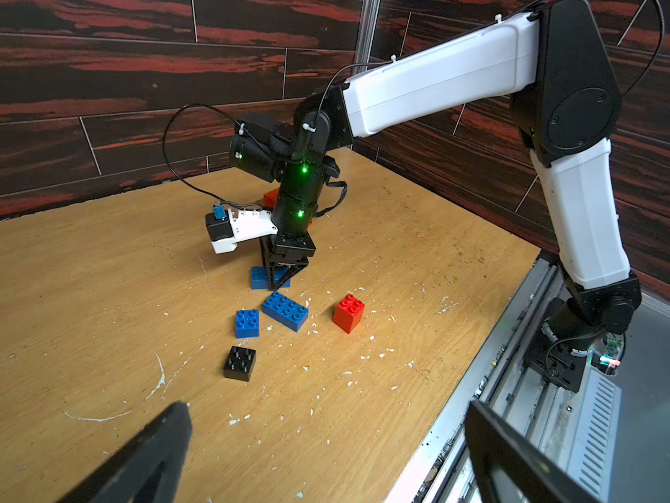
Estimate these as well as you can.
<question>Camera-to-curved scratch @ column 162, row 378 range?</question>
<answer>32.9 centimeters</answer>
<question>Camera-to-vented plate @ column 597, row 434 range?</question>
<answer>37.8 centimeters</answer>
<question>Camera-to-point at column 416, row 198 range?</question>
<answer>78.6 centimeters</answer>
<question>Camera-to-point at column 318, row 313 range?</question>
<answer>44.6 centimeters</answer>
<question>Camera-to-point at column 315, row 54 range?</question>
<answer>75.2 centimeters</answer>
